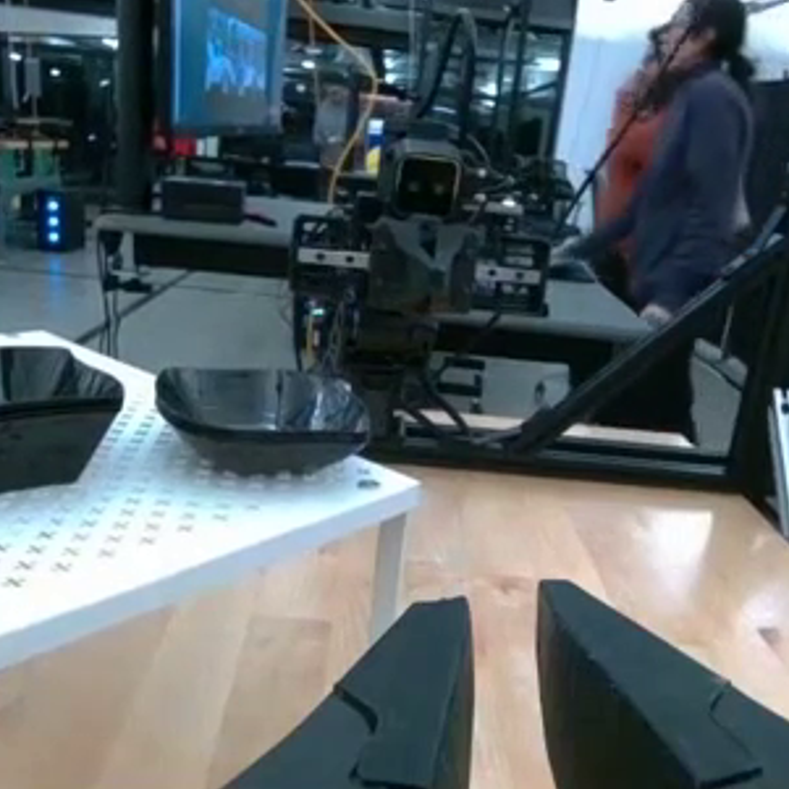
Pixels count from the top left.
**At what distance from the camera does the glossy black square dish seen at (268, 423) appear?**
About 36.0 centimetres.

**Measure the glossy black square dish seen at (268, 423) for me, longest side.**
About 8.2 centimetres.

